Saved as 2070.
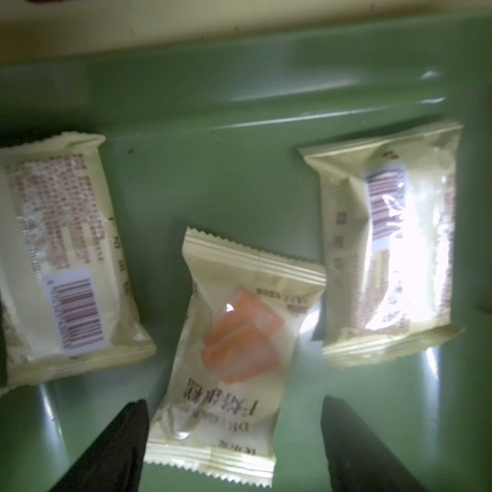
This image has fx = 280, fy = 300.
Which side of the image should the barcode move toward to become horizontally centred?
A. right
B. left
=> A.
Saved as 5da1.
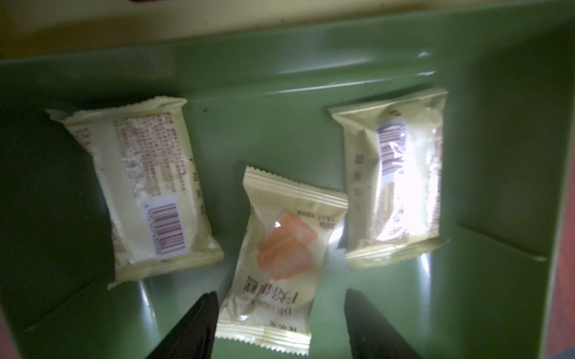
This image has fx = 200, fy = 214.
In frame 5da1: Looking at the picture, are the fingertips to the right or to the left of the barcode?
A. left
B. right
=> B.
